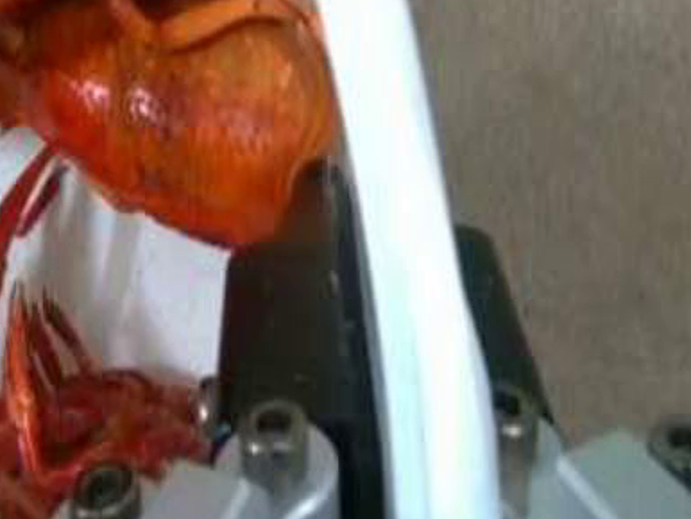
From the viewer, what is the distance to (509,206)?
0.676 meters

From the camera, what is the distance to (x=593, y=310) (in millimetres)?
690

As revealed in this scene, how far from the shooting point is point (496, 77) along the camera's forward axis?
66.1 cm

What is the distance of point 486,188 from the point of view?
0.674 m

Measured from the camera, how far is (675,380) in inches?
27.30

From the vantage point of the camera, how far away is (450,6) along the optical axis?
2.142 feet

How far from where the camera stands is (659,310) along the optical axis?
685mm

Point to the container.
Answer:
(348, 36)
